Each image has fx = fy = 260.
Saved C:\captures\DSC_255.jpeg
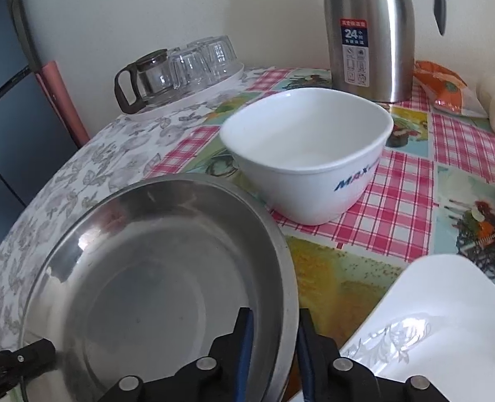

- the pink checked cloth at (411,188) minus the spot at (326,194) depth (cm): 3.6
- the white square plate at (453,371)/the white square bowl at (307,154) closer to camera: white square plate
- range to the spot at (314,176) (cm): 12.9
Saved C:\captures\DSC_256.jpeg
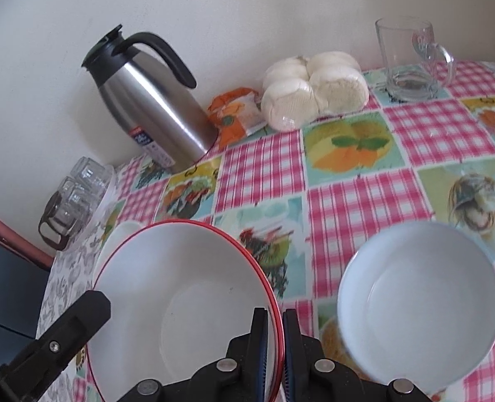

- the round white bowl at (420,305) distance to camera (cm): 14.1
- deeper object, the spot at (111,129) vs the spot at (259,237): spot at (111,129)
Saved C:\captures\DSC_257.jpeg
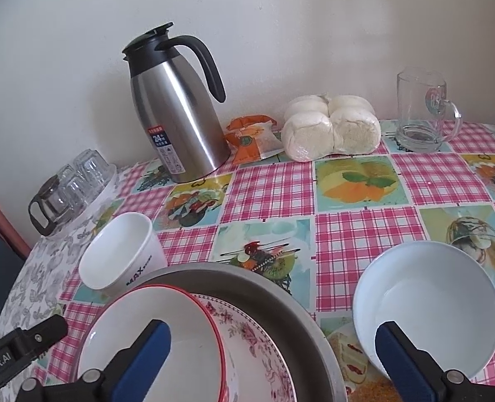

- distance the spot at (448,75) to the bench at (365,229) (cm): 43.0
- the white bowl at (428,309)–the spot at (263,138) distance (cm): 33.6
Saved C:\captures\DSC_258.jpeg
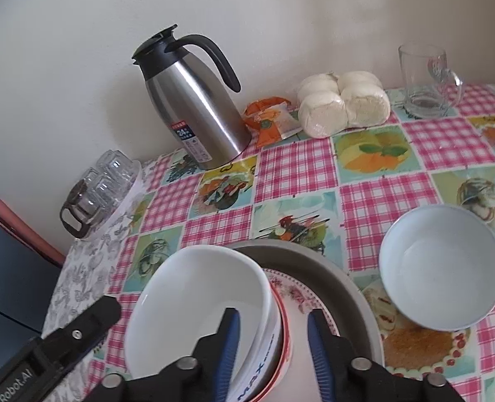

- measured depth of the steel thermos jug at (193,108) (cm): 40.8
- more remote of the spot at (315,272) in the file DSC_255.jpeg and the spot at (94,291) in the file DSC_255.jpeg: spot at (94,291) in the file DSC_255.jpeg
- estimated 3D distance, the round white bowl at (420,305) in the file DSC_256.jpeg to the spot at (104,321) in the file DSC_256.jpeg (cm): 20.3
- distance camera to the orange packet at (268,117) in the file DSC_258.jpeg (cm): 43.6
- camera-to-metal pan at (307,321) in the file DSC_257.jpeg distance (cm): 14.1
